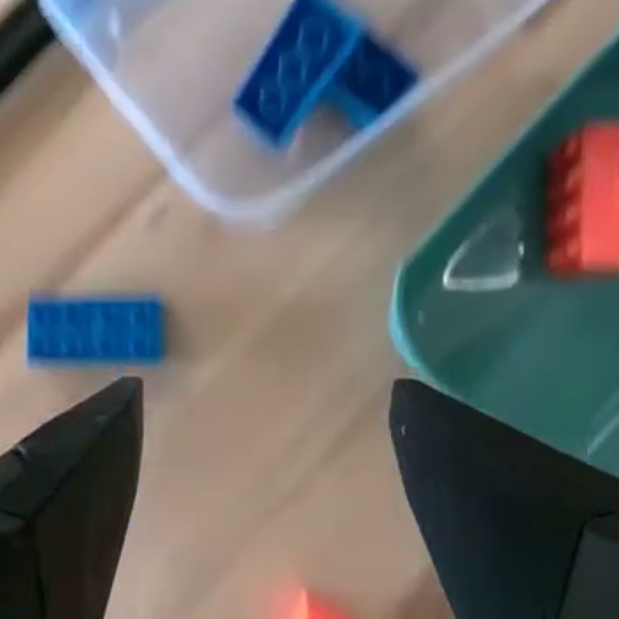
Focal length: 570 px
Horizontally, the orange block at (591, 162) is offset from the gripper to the right.
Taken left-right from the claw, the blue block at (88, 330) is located 7.7 centimeters left.
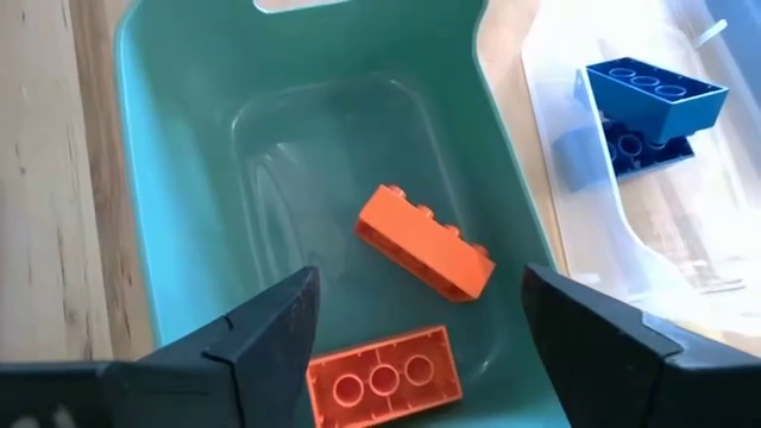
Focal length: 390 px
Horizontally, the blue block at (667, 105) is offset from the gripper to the right.
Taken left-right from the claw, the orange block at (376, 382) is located 1.5 centimeters left.
